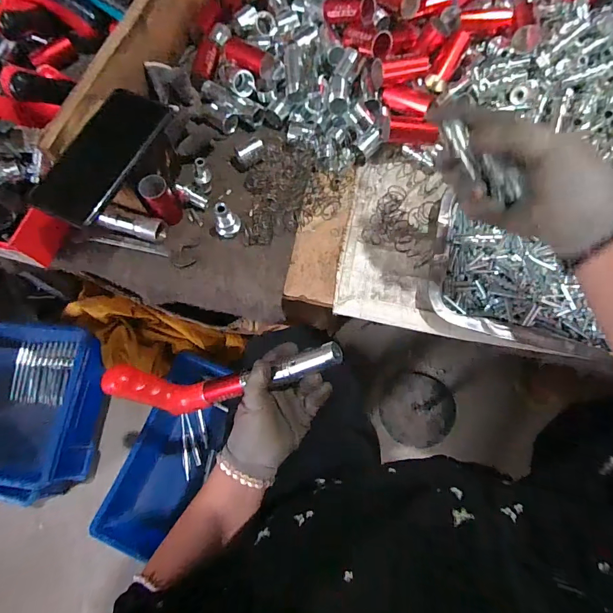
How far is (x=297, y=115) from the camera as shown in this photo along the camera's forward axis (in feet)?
1.691

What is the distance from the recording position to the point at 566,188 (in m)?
0.290

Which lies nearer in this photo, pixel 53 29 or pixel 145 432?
pixel 53 29

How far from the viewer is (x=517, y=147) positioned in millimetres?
292

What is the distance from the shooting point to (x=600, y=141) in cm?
43.9

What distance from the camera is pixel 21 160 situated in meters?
0.465

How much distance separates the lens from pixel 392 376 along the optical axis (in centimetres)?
99.1

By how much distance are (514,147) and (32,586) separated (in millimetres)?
1200

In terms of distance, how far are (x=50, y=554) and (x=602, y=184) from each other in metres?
1.174

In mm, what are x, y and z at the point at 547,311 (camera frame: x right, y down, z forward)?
(257, 5, 418)

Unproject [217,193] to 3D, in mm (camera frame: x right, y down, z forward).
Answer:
(-112, -142, 496)

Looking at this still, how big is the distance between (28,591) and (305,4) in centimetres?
125.3

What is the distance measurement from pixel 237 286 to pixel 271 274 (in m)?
0.041

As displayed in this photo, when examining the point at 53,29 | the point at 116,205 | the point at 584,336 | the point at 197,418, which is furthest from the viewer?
the point at 197,418

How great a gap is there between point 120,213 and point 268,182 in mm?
179

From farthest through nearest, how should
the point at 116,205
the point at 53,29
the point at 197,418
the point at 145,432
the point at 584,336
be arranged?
the point at 197,418 → the point at 145,432 → the point at 53,29 → the point at 116,205 → the point at 584,336

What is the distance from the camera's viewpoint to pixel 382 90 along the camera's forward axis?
0.495 metres

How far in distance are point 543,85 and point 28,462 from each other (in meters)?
1.103

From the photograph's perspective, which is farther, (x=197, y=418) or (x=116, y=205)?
(x=197, y=418)

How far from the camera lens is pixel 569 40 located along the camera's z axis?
43.4 cm

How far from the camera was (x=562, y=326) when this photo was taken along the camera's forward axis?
1.359 ft

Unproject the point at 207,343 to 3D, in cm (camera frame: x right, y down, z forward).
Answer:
(-22.6, 8.3, 89.4)

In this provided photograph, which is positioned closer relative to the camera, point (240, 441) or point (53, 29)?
point (240, 441)
